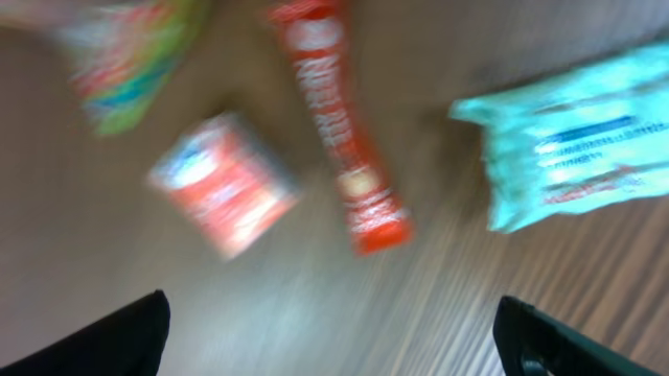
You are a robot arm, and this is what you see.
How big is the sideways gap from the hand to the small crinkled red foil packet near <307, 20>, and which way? left: 1.3 centimeters
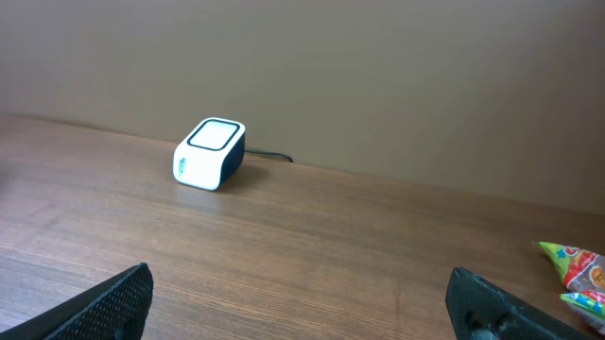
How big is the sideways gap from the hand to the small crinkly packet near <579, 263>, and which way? right: 33.5 centimeters
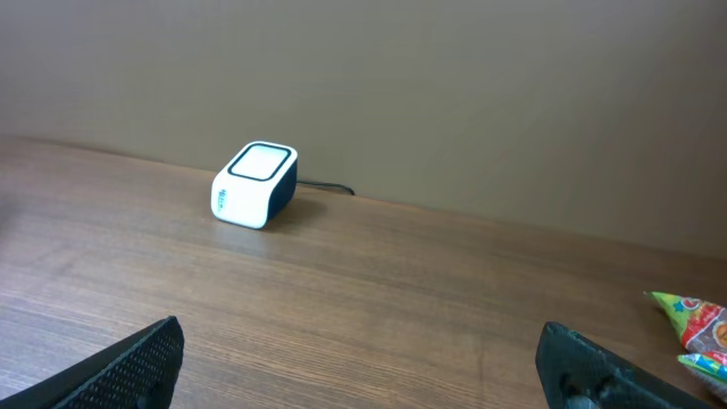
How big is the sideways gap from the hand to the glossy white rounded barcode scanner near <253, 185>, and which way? left: 14.6 centimeters
